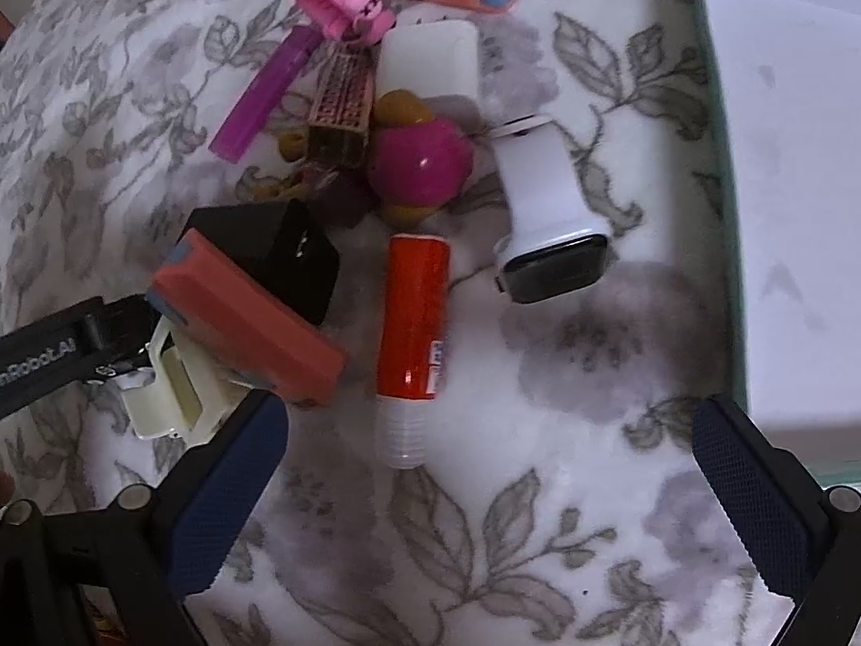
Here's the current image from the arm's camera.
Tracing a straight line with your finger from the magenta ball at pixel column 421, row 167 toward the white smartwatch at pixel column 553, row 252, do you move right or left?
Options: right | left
right

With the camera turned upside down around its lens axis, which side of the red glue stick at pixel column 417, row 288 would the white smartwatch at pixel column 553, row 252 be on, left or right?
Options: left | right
left

